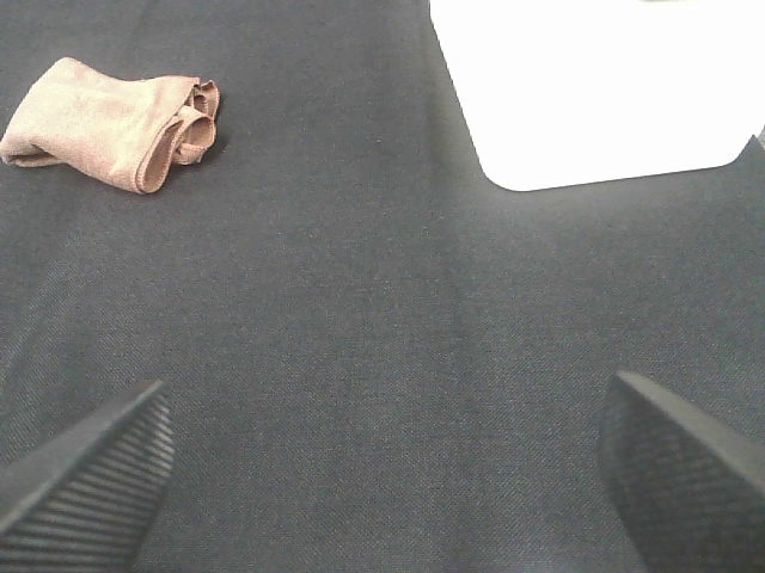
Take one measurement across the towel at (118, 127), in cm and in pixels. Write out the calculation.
Real size ≈ 16.6 cm
Endpoints: (16, 111), (212, 142)
Size in pixels = √((212 − 16)² + (142 − 111)²) = 198 px
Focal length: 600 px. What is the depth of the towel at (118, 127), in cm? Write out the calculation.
Depth = focal length × real size ÷ size in pixels = 600 × 16.6 ÷ 198 = 50.3 cm
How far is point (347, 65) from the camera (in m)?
0.57
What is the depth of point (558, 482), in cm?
32.6
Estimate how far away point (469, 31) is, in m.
0.40
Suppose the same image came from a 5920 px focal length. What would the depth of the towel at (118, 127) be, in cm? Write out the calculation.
Depth = focal length × real size ÷ size in pixels = 5920 × 16.6 ÷ 198 = 496.3 cm
